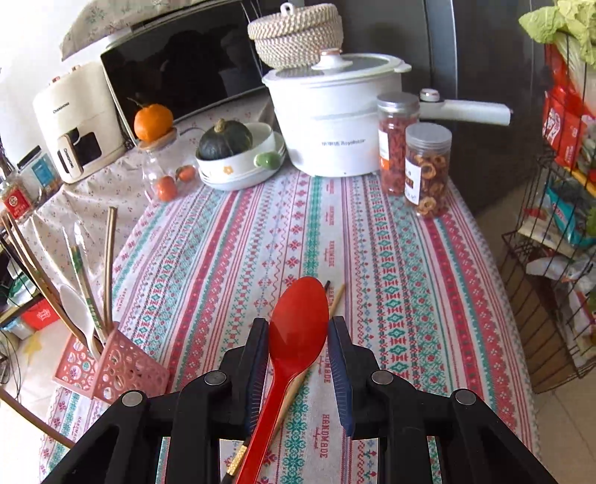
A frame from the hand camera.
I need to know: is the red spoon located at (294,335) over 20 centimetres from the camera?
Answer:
Nope
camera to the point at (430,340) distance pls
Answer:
23.9 centimetres
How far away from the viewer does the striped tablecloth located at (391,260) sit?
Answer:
32.0 centimetres
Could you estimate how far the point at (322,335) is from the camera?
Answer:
11.9 centimetres
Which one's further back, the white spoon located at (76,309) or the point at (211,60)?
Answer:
The point at (211,60)
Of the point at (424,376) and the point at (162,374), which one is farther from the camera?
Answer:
The point at (162,374)
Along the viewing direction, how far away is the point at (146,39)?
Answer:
39.4 centimetres
